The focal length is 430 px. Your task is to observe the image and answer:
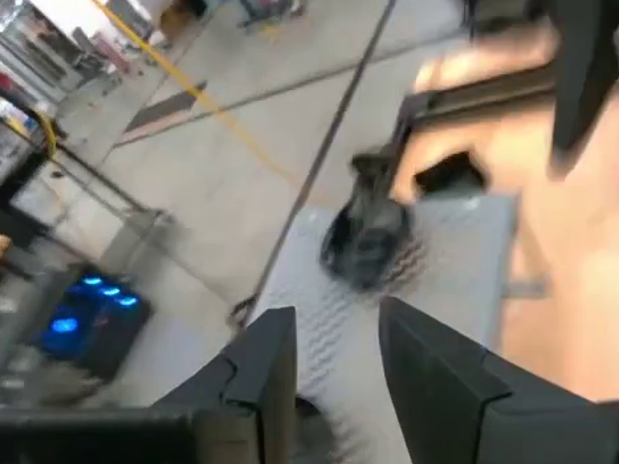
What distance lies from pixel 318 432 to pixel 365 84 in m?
2.506

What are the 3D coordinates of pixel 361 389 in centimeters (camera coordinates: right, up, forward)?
(3.8, -11.7, 31.9)

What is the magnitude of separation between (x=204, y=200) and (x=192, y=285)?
70.5cm

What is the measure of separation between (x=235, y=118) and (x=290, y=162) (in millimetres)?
1088

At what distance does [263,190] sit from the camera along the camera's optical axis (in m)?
2.510

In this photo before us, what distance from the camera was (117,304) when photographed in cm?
229.2

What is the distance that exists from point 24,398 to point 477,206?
9.253 ft

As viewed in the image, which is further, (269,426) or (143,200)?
(143,200)

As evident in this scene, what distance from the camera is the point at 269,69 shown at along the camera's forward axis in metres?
3.551

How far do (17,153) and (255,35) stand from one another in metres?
2.835

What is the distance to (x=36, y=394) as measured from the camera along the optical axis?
2385 millimetres

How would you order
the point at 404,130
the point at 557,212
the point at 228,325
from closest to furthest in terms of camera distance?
the point at 557,212
the point at 404,130
the point at 228,325

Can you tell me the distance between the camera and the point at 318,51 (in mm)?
3224

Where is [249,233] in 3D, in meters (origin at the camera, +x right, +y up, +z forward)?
(-0.328, -0.011, 2.331)

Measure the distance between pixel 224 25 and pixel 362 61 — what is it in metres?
3.107

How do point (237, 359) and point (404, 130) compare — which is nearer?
point (237, 359)

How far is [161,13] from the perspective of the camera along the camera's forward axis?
555.1cm

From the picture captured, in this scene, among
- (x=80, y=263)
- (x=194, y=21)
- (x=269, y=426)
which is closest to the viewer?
(x=269, y=426)

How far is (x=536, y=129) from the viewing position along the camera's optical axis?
22.57 inches

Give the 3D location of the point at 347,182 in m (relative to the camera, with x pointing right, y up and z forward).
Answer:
(0.184, 0.242, 2.114)

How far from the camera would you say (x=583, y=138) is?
17.3 centimetres

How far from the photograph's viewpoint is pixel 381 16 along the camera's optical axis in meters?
2.986

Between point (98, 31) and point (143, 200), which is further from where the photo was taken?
point (98, 31)
